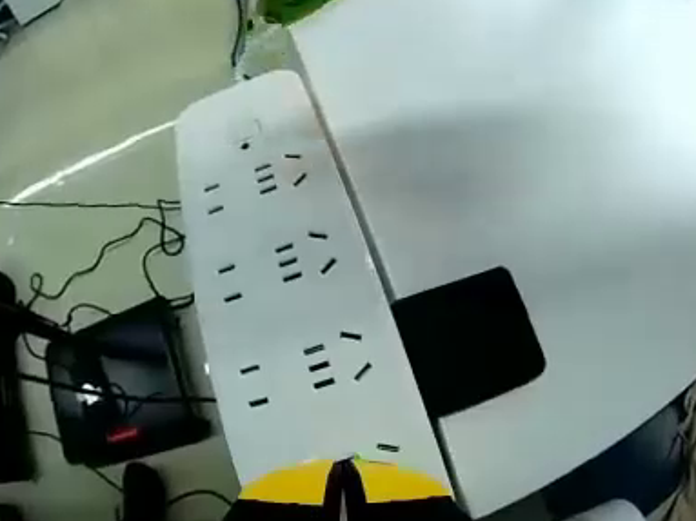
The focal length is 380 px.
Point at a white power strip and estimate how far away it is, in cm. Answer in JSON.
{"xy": [313, 380], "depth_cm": 13.3}
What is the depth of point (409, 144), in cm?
18.2
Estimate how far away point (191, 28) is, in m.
1.376
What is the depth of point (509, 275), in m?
0.155
